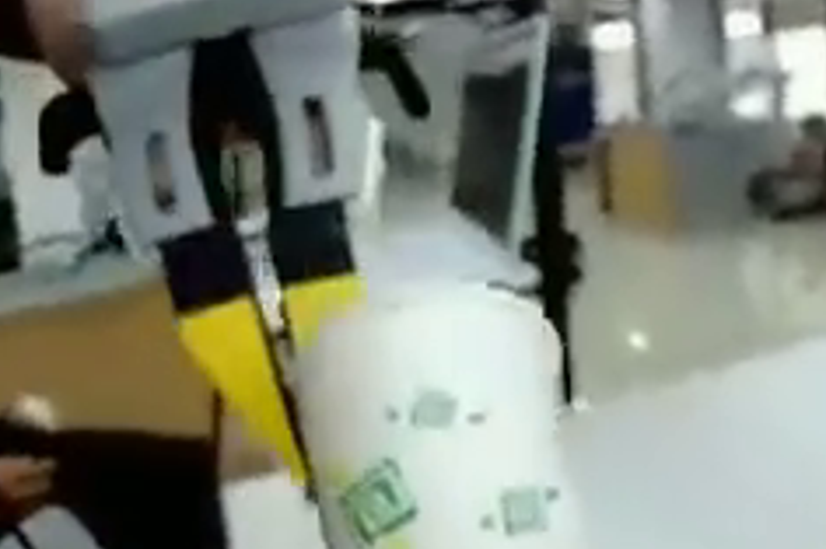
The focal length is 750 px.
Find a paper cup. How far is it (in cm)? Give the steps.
Location: (425, 386)
Edge pixels: (325, 515), (567, 477)
Size in pixels = √((567 − 325)² + (515 − 477)²) = 245 px
Real size ≈ 5.1 cm
Distance from the camera = focal length × real size / size in pixels = 750 × 5.1 / 245 = 15.6 cm
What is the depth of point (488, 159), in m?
0.792
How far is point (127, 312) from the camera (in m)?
1.771
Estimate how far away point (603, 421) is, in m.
0.739
